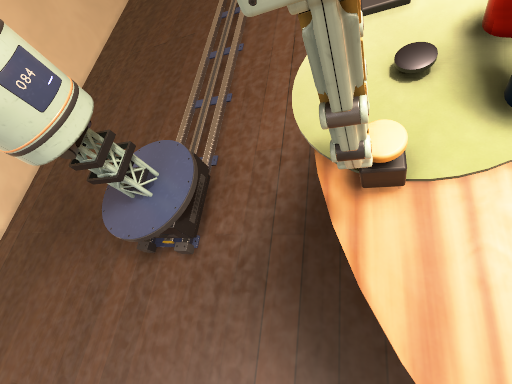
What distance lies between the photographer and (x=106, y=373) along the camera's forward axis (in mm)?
1210

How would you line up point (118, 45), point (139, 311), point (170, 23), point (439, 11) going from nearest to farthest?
point (439, 11) < point (139, 311) < point (170, 23) < point (118, 45)

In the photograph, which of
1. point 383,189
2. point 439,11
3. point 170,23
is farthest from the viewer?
point 170,23

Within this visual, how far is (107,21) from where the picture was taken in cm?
287.1

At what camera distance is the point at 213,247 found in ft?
4.22

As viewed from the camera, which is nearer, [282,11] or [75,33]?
[282,11]

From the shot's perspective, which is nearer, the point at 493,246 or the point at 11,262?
the point at 493,246

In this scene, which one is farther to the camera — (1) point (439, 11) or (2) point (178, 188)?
(2) point (178, 188)

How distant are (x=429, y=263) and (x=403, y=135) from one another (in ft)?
0.45

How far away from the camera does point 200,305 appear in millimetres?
1185

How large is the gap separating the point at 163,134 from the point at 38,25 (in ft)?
5.15

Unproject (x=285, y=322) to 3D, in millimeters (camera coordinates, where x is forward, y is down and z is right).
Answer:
(1029, 472, 107)

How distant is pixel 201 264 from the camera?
1.27 meters

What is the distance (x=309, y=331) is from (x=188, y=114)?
1.35 m

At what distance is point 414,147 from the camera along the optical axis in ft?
1.15

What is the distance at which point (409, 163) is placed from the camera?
0.34 meters

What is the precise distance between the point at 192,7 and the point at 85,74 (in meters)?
1.15

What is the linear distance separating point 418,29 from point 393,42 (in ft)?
0.13

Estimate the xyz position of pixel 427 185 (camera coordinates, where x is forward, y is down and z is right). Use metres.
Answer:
(0.332, -0.008, 0.200)

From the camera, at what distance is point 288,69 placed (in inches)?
64.25

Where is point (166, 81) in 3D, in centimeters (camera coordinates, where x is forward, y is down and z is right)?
(207.8, -80.7, -65.3)

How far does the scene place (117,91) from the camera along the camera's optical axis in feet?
7.53

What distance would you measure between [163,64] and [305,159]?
1.55m
